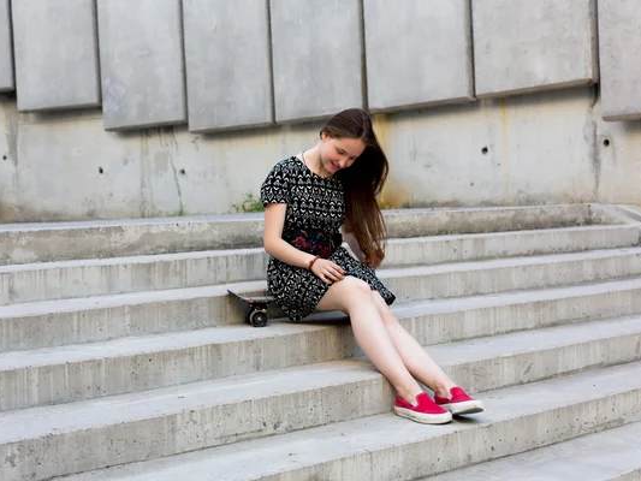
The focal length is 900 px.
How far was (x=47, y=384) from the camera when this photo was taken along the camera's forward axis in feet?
10.1

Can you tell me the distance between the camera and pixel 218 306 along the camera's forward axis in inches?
156

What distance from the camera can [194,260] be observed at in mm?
4310

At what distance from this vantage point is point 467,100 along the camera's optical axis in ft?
24.3

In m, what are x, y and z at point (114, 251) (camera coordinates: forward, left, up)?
(4.59, 1.05, -0.06)

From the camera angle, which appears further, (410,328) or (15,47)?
(15,47)

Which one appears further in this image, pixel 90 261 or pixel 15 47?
pixel 15 47

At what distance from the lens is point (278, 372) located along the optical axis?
11.8 feet

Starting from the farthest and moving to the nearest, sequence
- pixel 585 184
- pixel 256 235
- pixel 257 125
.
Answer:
pixel 257 125 → pixel 585 184 → pixel 256 235

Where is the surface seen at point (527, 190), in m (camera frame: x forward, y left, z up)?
(7.33, -1.69, 0.41)

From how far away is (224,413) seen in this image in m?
3.06

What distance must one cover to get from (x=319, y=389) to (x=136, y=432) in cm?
72

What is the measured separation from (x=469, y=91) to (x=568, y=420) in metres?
4.22

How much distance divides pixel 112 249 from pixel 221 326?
0.96m

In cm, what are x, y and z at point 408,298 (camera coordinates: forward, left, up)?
(461, -45, -30)

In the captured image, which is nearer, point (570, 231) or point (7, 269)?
point (7, 269)

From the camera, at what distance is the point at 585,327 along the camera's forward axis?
4.56 metres

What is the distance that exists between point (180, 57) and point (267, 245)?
5421 mm

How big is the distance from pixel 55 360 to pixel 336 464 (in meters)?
1.07

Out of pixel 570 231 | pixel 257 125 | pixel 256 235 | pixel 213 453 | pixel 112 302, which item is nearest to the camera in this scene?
pixel 213 453

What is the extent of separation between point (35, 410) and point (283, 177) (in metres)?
1.44

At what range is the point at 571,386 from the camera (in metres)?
3.87

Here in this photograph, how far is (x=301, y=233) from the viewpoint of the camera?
3.92m
